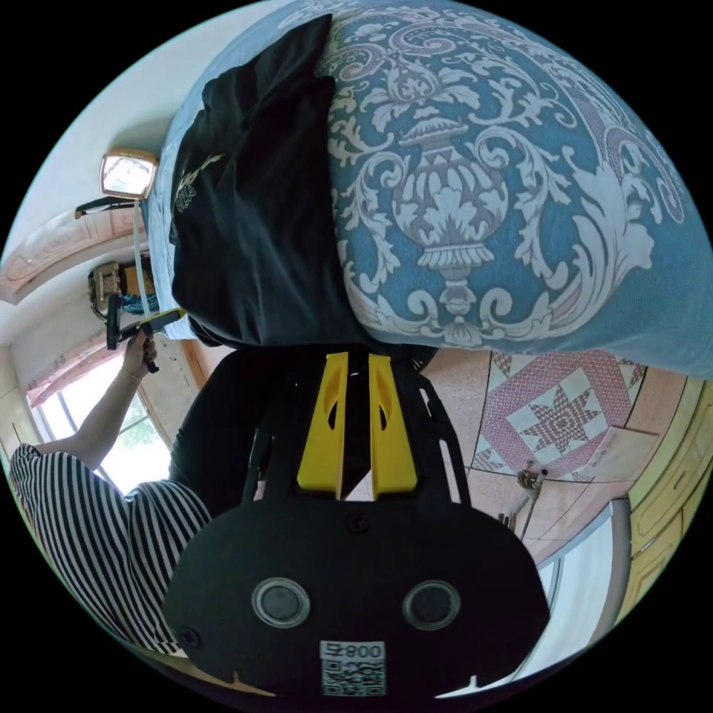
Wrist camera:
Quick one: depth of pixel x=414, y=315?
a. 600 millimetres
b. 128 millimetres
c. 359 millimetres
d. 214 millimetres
b.
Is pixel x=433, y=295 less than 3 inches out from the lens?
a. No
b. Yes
a.
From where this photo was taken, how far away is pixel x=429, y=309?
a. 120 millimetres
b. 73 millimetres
a.
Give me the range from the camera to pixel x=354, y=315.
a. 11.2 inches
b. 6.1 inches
b.
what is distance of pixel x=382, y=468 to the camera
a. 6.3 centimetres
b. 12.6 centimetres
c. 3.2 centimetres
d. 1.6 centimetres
a.
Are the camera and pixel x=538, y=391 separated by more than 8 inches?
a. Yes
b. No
a.
